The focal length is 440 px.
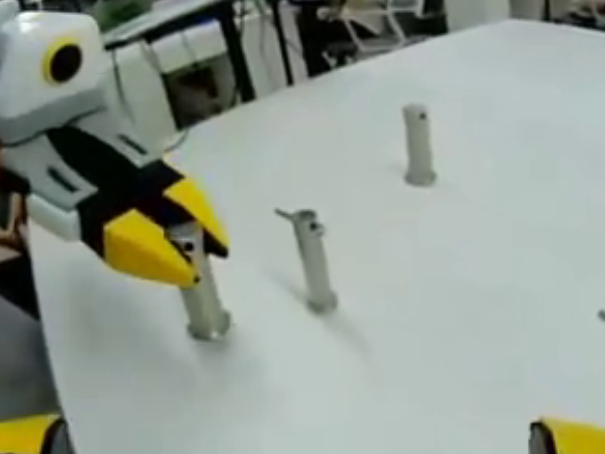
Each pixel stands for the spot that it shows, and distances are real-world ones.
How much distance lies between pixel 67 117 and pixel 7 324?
163 mm

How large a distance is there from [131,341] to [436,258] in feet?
0.660

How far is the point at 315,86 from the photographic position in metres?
0.659

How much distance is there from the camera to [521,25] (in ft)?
2.918

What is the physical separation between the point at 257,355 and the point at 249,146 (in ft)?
1.033

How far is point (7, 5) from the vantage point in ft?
0.591

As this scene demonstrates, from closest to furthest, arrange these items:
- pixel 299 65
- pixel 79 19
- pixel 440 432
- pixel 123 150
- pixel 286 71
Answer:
pixel 440 432 → pixel 79 19 → pixel 123 150 → pixel 286 71 → pixel 299 65

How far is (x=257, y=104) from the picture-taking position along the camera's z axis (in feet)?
2.081

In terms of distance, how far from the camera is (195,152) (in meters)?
0.520

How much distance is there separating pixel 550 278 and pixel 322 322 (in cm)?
14.0

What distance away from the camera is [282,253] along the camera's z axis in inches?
12.16

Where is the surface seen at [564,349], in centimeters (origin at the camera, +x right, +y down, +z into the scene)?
(13.4, 6.1, 18.9)

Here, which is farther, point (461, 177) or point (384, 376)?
point (461, 177)

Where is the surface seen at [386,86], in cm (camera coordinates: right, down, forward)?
(12.1, -20.2, 60.1)

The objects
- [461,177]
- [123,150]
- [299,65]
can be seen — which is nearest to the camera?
[123,150]

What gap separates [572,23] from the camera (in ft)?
10.644

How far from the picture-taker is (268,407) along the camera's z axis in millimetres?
202

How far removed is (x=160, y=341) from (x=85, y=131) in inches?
5.30

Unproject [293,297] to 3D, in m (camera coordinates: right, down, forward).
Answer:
(-0.006, 0.043, 0.267)

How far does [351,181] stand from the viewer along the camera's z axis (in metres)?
0.379

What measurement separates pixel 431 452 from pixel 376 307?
0.097m

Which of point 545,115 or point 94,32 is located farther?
point 545,115

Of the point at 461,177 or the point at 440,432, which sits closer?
the point at 440,432
